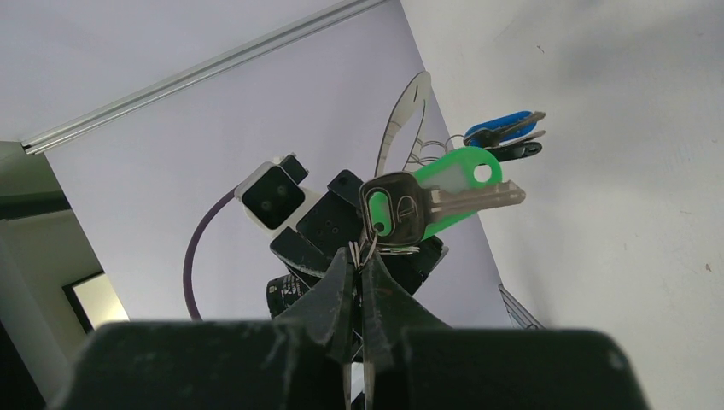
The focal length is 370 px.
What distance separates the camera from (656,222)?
256 millimetres

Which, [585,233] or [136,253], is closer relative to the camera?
[585,233]

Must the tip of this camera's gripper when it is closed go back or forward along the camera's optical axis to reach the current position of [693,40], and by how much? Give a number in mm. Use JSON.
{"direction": "forward", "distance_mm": 32}

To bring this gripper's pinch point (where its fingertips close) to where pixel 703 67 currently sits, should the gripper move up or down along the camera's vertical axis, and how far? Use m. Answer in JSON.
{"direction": "up", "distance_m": 0.088}

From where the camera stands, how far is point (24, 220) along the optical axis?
7.052 ft

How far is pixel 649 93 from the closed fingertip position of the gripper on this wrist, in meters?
0.207

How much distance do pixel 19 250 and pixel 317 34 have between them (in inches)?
92.50

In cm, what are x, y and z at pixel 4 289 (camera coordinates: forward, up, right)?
(201.0, -44.3, -196.6)

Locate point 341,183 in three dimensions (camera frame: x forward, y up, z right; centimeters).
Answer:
(29.4, 2.0, -1.6)

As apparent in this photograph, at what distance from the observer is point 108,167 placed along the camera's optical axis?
826mm

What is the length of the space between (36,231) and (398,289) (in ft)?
9.426

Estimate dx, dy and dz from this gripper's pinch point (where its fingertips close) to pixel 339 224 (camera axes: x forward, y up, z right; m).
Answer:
(0.136, 0.006, -0.017)

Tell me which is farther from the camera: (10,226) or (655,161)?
(10,226)

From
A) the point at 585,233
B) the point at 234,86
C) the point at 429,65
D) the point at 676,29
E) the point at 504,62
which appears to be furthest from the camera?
the point at 234,86

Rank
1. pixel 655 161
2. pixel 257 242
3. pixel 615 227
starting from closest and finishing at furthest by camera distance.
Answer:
pixel 655 161
pixel 615 227
pixel 257 242

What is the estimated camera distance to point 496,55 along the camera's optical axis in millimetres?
411

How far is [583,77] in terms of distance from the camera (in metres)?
0.274

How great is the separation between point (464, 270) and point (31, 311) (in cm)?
239.5

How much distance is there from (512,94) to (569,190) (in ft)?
0.407

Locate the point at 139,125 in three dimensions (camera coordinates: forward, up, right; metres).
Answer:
(0.812, 0.183, -0.495)

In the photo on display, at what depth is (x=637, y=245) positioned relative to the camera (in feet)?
0.944

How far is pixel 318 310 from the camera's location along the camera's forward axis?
0.268ft

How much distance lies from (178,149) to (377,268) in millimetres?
835

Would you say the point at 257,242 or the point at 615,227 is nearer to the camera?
the point at 615,227

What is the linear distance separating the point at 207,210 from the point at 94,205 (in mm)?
260

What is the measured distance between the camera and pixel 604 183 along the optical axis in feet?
0.981

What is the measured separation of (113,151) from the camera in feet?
2.692
